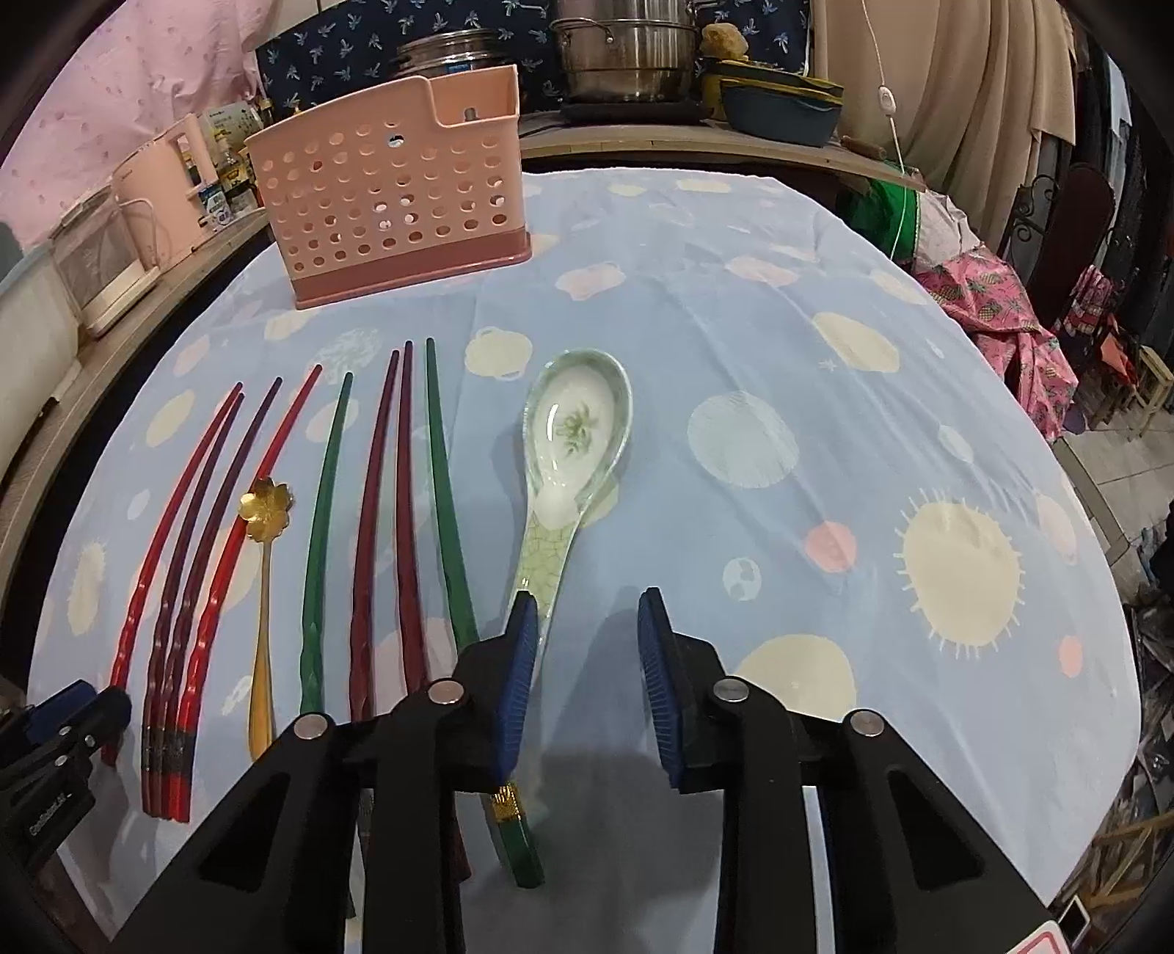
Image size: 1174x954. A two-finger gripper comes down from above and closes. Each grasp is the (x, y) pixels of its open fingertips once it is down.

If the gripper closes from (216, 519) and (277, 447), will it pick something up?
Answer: No

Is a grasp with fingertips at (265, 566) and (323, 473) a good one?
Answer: No

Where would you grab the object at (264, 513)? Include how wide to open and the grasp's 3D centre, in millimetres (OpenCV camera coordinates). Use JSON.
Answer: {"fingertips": [[234, 547], [303, 469]], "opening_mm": 47, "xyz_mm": [-139, 6, 161]}

